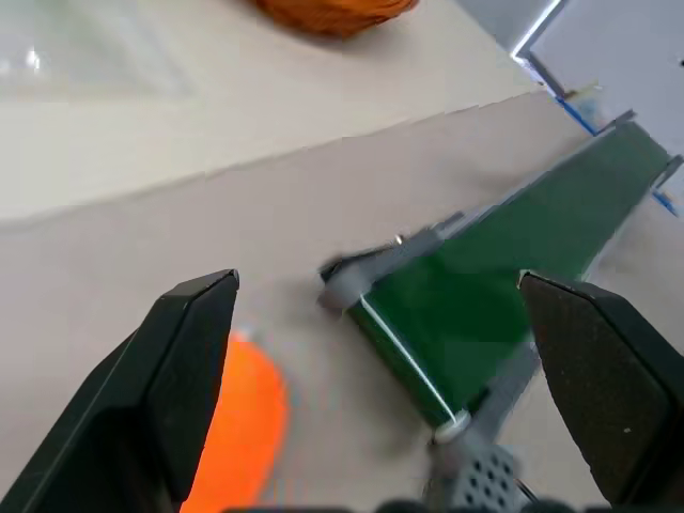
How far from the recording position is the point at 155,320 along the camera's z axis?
72mm

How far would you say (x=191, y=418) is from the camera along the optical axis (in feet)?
0.240

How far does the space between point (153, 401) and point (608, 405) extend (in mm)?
74

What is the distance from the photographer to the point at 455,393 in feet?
0.685

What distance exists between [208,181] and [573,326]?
257mm

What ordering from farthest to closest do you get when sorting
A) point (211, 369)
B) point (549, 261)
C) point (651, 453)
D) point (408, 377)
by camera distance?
point (549, 261) > point (408, 377) > point (211, 369) > point (651, 453)

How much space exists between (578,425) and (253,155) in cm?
28.7

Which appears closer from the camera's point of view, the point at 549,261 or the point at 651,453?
the point at 651,453

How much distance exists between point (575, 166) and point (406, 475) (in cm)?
34.1

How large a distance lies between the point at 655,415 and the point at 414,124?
424 mm

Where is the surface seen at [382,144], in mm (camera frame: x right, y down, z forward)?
(40, -109, 402)

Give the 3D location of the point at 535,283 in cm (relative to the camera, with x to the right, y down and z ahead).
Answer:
(4.6, 0.6, 9.9)

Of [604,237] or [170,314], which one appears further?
[604,237]

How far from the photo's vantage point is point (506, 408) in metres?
0.213

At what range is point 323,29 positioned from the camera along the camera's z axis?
438 mm

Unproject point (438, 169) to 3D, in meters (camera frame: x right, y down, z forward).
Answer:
(0.098, -0.090, 0.422)

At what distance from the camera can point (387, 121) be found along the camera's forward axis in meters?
0.428

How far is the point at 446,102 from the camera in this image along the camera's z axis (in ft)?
1.678

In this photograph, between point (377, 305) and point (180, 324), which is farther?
point (377, 305)

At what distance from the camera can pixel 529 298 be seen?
0.336 feet

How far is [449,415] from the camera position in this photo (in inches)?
7.92

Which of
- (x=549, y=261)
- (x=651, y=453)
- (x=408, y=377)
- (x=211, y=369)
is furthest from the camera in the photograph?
(x=549, y=261)
